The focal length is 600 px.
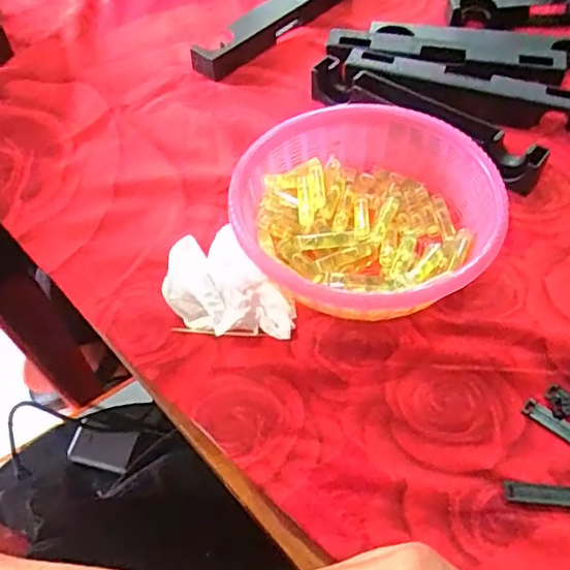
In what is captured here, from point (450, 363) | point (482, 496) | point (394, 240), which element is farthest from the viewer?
point (394, 240)

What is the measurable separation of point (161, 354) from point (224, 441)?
6.7cm

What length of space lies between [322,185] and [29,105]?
0.891 feet

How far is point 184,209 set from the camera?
0.436 m

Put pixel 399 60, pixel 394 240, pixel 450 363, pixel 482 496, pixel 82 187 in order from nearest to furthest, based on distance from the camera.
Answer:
pixel 482 496 → pixel 450 363 → pixel 394 240 → pixel 82 187 → pixel 399 60

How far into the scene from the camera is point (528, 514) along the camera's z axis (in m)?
0.304

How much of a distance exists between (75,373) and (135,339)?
20.24 inches

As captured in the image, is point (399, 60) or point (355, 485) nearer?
point (355, 485)

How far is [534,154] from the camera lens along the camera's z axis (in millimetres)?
425

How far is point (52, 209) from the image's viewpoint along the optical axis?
439mm

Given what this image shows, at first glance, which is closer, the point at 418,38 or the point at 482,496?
the point at 482,496

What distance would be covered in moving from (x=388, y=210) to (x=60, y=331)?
532 mm

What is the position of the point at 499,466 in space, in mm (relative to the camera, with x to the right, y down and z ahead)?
(115, 97, 320)

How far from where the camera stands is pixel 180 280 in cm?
34.7

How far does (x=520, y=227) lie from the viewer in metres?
0.419

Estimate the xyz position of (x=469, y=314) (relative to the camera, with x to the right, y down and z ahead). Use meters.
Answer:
(0.115, 0.018, 0.374)

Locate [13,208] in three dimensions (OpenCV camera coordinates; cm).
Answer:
(-19.7, -5.6, 43.5)

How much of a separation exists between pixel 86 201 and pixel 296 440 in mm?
240

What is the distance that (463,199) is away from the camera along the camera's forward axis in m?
0.408

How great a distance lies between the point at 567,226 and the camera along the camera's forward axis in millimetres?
416

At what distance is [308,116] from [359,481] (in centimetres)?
25.0

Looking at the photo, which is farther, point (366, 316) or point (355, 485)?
point (366, 316)

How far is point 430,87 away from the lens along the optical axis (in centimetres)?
48.3
